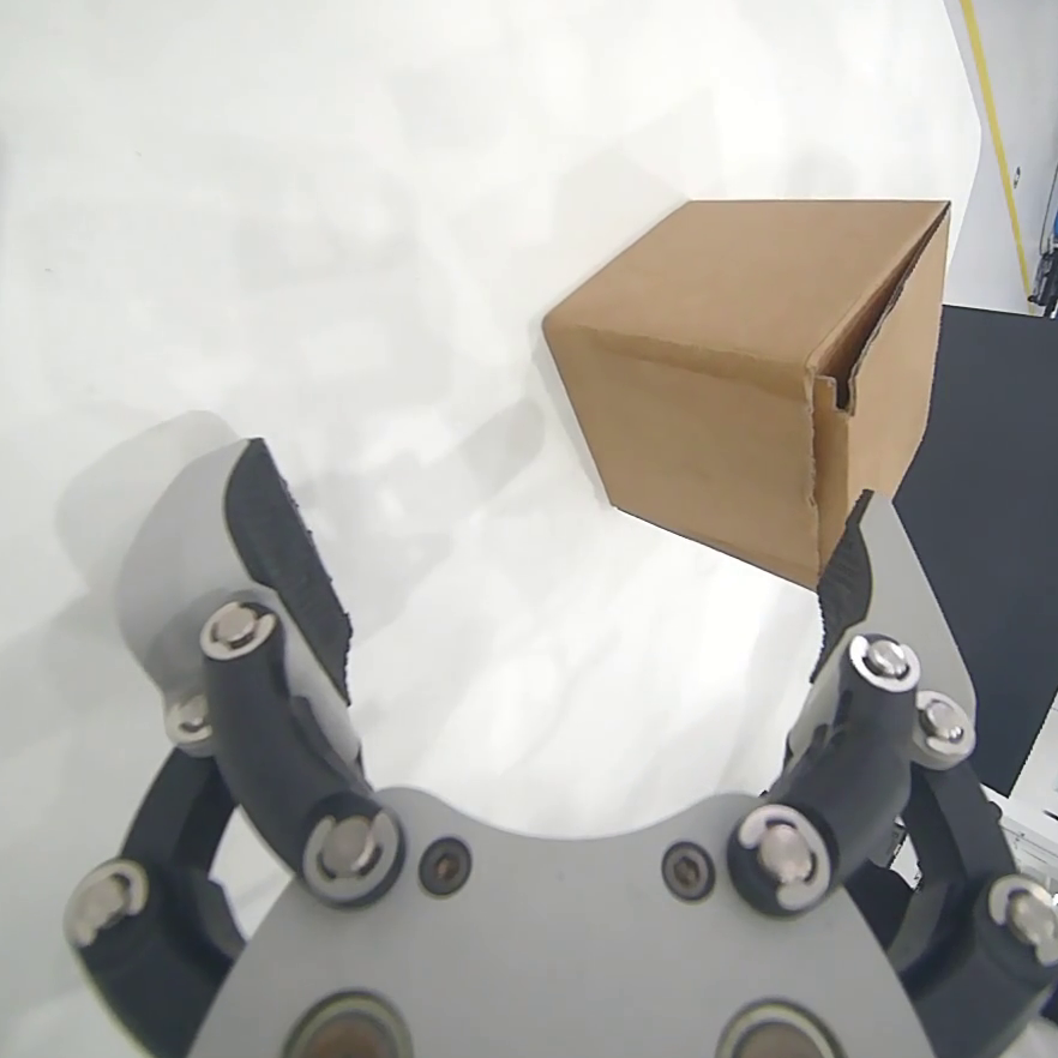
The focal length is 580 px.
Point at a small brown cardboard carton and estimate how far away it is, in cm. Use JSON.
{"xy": [747, 361], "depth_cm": 11.6}
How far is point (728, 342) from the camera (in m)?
0.120
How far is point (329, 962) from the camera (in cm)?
5.1
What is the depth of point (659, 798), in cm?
33.7
